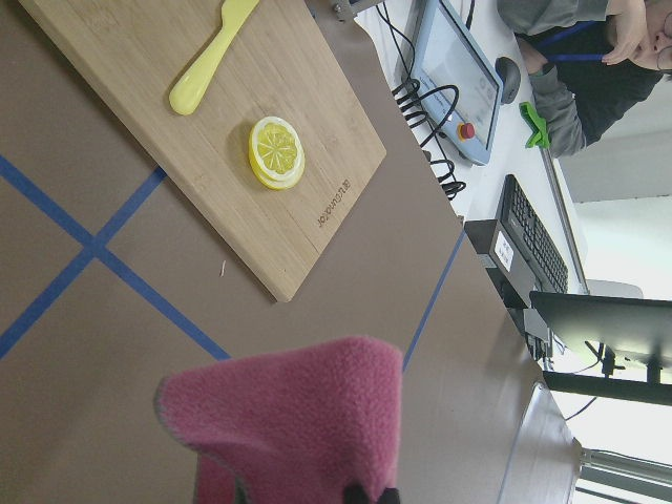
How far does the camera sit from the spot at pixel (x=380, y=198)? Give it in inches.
About 24.1 in.
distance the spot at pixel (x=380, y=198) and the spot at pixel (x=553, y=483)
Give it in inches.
About 32.5 in.
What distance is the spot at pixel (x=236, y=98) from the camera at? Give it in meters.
About 0.432 m.
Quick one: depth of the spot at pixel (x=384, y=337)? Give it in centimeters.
About 61.5 cm.
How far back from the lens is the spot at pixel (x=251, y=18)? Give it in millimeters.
About 446 mm.
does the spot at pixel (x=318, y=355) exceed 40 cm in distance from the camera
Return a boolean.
False
